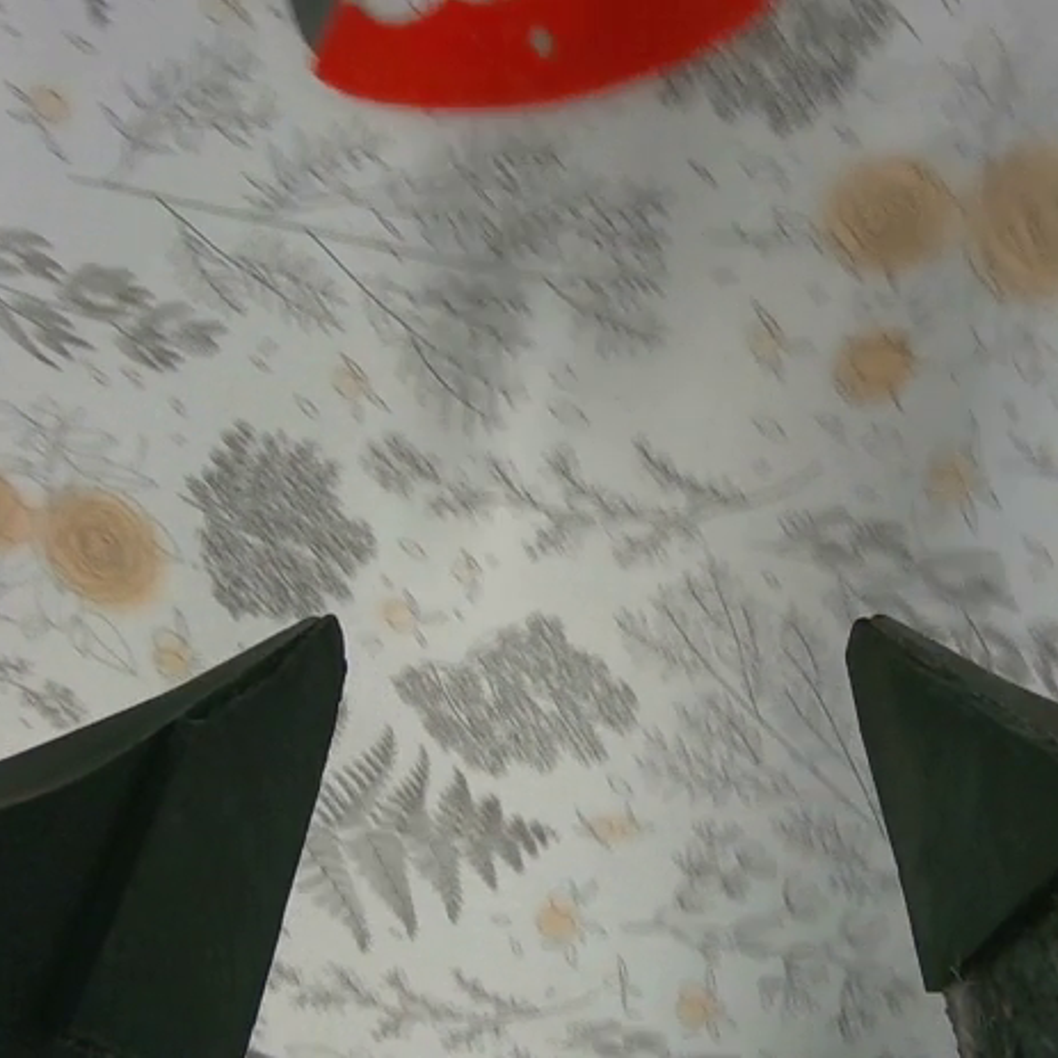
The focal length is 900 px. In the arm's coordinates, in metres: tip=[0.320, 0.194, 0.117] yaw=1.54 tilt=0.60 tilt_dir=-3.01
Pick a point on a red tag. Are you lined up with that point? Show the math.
Red tag: at (581, 35)
Spot straight below the gripper: (644, 476)
Gap right in the picture: about -0.017 m
Gap up in the picture: about 0.114 m
Picture right, in the arm's axes = (cos(yaw), sin(yaw)) = (cos(1.54), sin(1.54)) = (0.031, 1.000)
Picture up, in the arm's axes = (-sin(yaw), cos(yaw)) = (-1.000, 0.031)
Move = gap right * picture right + gap up * picture up = -0.017 * (0.031, 1.000) + 0.114 * (-1.000, 0.031) = (-0.115, -0.013) m
Target = tip + move = (0.320, 0.194) + (-0.115, -0.013) = (0.205, 0.181) m
Length of the move = sqrt((-0.115)^2 + (-0.013)^2) = 0.116 m
Lined up (within 0.02 m)? 0.116 >= 0.02, so no
